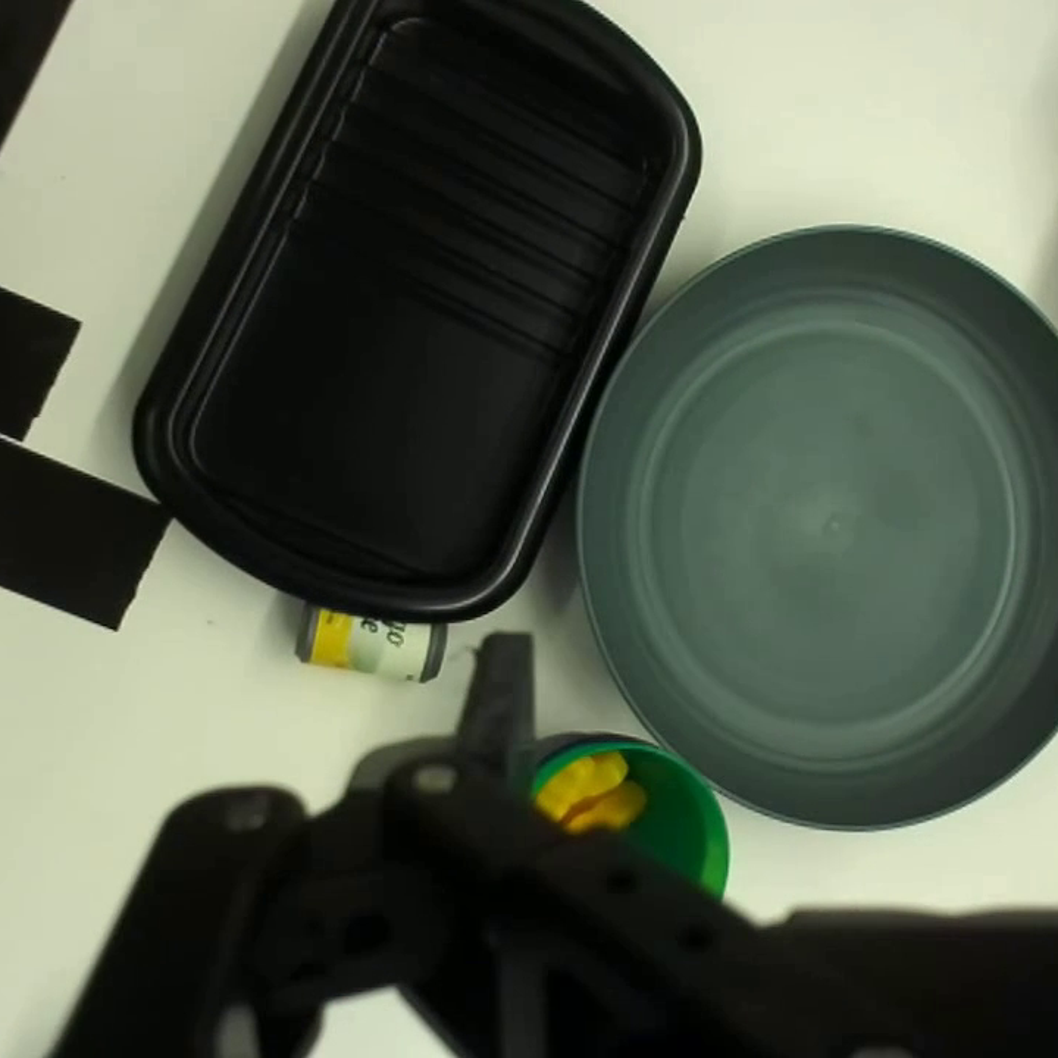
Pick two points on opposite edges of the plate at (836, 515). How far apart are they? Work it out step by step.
Real size ≈ 25.6 cm
Opposite edges: (850, 225), (850, 830)
Size in the image = 830 - 225 = 605 px
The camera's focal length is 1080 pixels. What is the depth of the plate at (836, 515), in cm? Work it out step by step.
Distance from the camera = focal length · real size / size in the image = 1080 · 25.6 / 605 = 45.7 cm
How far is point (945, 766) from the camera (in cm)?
47.2
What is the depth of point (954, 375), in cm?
49.4
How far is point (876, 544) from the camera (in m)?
0.486
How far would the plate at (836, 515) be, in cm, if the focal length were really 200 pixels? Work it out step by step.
Distance from the camera = focal length · real size / size in the image = 200 · 25.6 / 605 = 8.5 cm
